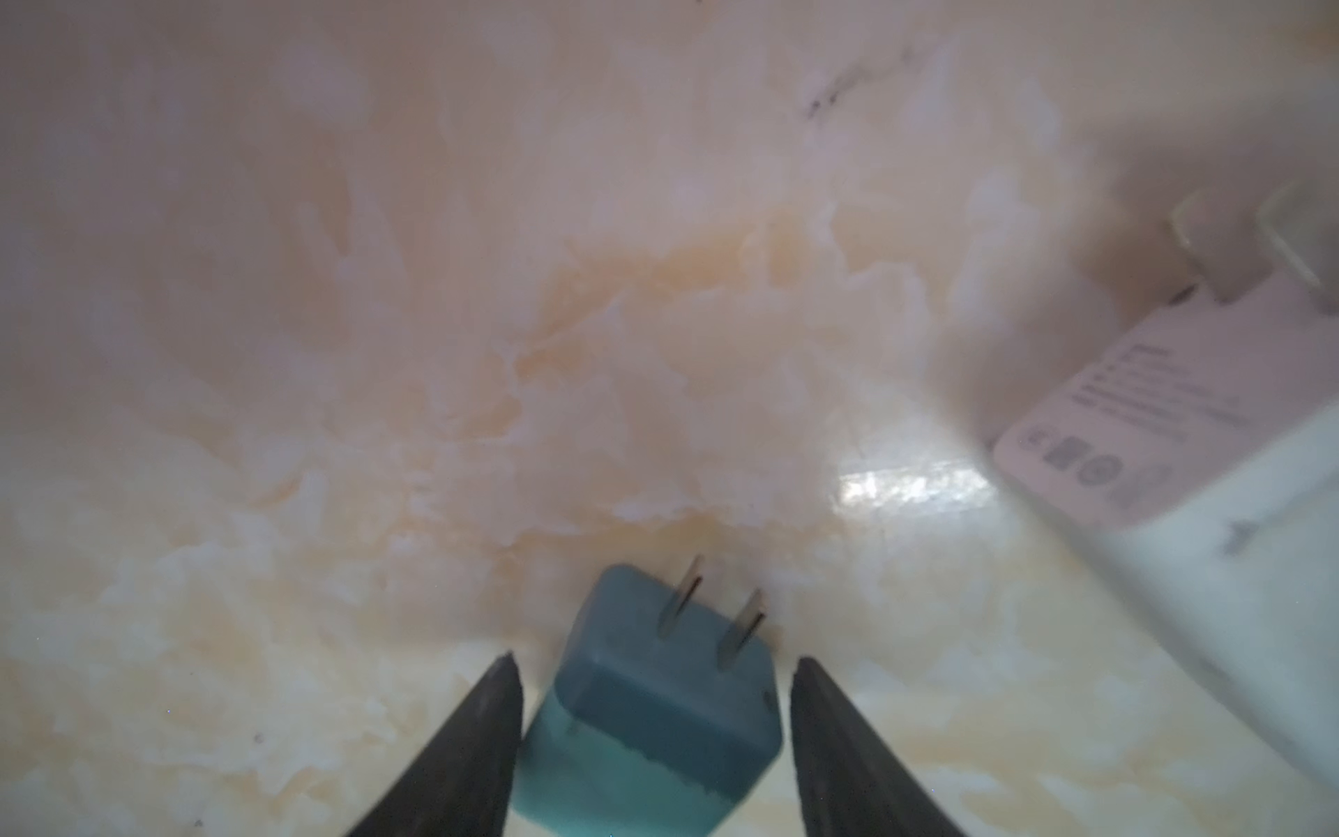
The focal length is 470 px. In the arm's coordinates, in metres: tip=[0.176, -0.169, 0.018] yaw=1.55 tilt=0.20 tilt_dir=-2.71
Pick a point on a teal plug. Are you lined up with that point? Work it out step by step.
Teal plug: at (657, 716)
Spot straight below the gripper: (654, 682)
Offset right in the image ~ 0.002 m
Offset up in the image ~ 0.006 m, ignoring height (the point only appears below the landing spot because of the viewpoint)
Image right, in the arm's axes = (cos(yaw), sin(yaw)) = (cos(1.55), sin(1.55)) = (0.021, 1.000)
Image up, in the arm's axes = (-sin(yaw), cos(yaw)) = (-1.000, 0.021)
Move = offset right * image right + offset up * image up = 0.002 * (0.021, 1.000) + 0.006 * (-1.000, 0.021) = (-0.006, 0.002) m
Goal = tip + move = (0.176, -0.169) + (-0.006, 0.002) = (0.170, -0.167) m
Distance to move = sqrt((-0.006)**2 + 0.002**2) = 0.006 m
Lined up (within 0.02 m)? 0.006 < 0.02, so yes
